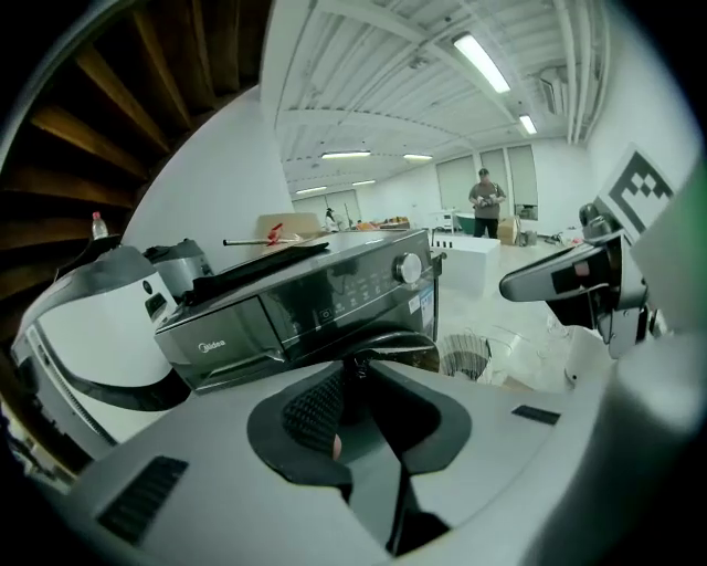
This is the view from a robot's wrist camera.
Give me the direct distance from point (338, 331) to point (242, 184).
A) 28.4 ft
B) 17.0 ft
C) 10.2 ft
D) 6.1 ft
D)
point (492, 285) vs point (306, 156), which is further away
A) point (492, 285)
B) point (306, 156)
B)
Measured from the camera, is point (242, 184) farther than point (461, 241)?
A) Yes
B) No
B)
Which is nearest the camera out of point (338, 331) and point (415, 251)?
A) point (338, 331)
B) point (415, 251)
A)
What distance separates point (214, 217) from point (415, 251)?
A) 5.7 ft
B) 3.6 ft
A)
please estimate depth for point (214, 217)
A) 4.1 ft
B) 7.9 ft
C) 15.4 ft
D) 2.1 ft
A)
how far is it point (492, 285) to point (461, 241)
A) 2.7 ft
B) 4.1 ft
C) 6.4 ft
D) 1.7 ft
A)
